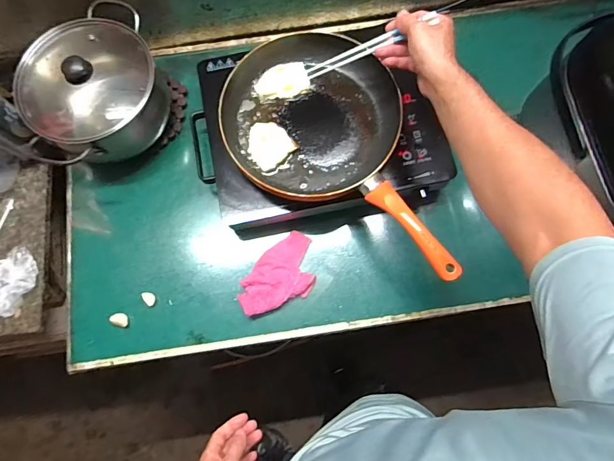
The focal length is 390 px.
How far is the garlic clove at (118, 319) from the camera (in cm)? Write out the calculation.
Endpoints: (108, 320), (129, 320)
Actual size ≈ 3.4 cm
Size in the image = 129 − 108 = 21 px
Distance = focal length × actual size / size in the image = 390 × 3.4 / 21 = 63.1 cm
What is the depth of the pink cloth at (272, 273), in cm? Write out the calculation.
Endpoints: (237, 297), (310, 241)
Actual size ≈ 15.4 cm
Size in the image = √((310 − 237)² + (297 − 241)²) = 92 px
Distance = focal length × actual size / size in the image = 390 × 15.4 / 92 = 65.3 cm
